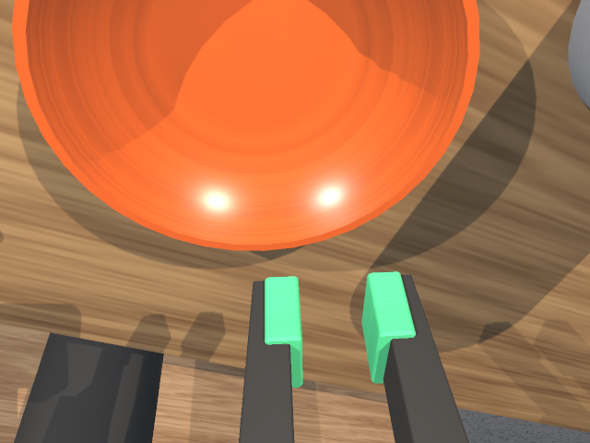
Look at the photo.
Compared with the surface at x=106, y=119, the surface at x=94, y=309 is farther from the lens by 8.4 cm.
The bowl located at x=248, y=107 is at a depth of 16.7 cm.
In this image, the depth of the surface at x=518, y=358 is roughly 29.5 cm.
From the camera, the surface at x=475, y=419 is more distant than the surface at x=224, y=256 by 204.3 cm.
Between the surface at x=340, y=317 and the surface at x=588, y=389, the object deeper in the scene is the surface at x=588, y=389.
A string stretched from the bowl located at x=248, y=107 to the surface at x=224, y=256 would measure 7.5 cm.
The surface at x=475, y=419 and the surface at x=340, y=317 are 230.4 cm apart.
